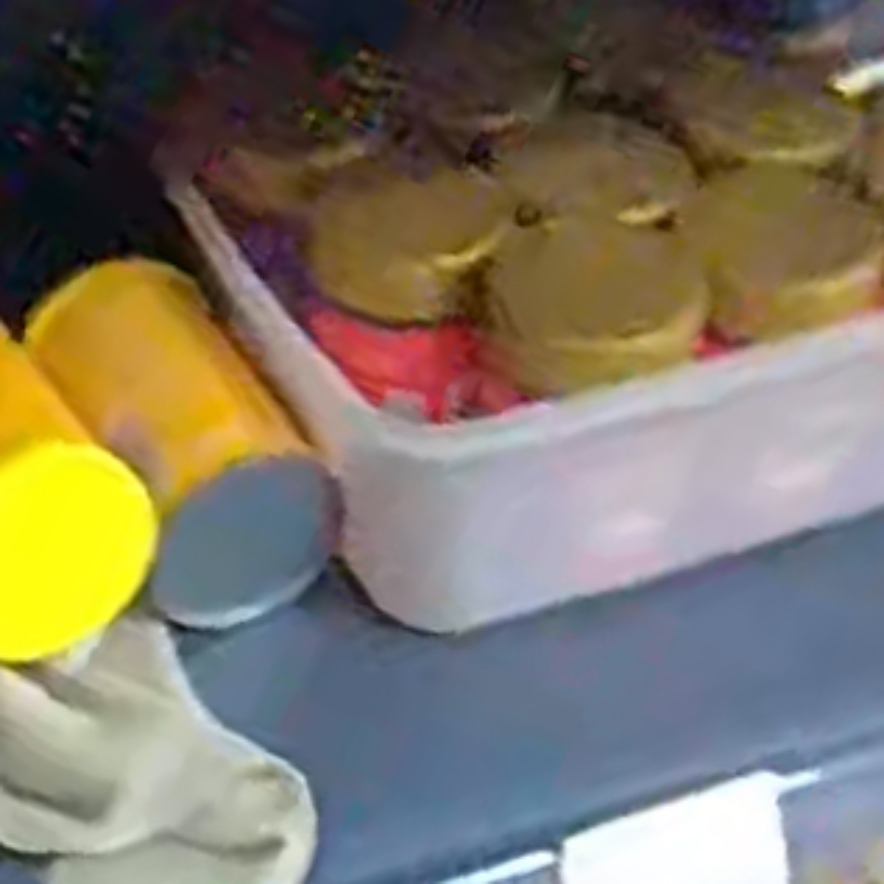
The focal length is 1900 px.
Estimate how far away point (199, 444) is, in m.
0.589
